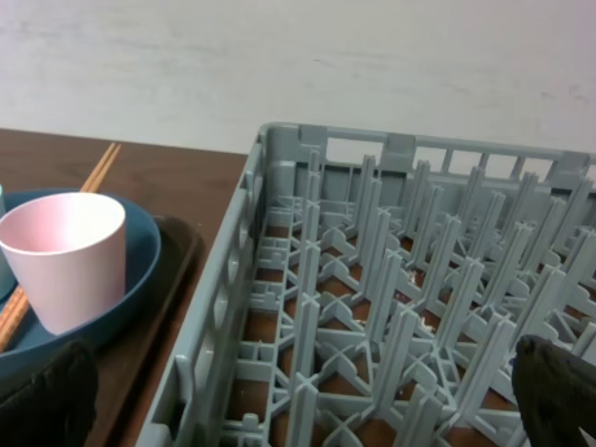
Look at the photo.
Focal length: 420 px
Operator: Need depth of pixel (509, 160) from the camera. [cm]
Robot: It's 49.5 cm away.
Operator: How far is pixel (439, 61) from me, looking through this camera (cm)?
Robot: The depth is 51.8 cm.
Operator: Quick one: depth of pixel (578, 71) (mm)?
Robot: 511 mm or so.
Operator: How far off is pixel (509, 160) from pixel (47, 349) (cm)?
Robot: ~49.2 cm
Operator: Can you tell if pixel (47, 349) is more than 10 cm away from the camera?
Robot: yes
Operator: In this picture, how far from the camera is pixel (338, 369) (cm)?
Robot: 28.6 cm, roughly.
